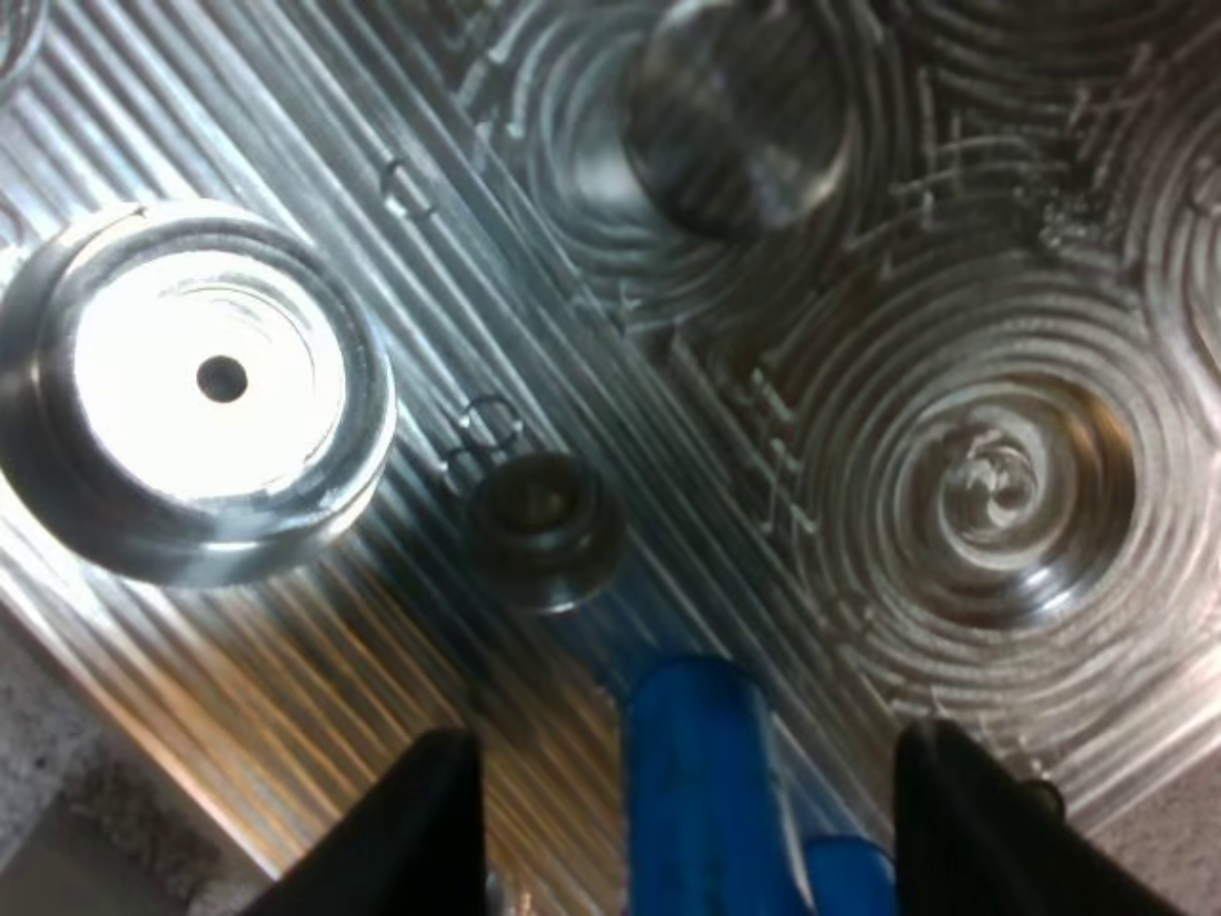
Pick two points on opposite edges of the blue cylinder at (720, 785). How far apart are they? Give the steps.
Real size ≈ 1.6 cm
Endpoints: (624, 789), (773, 784)
Size in pixels = sqrt((773 - 624)^2 + (789 - 784)^2) = 149 px
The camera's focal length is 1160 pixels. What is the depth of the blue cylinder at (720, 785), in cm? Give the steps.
Distance from the camera = focal length * real size / size in pixels = 1160 * 1.6 / 149 = 12.5 cm
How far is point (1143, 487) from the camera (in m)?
0.140
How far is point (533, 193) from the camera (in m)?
0.122
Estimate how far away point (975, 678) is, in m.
0.143
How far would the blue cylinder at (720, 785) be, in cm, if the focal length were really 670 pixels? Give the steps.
Distance from the camera = focal length * real size / size in pixels = 670 * 1.6 / 149 = 7.2 cm
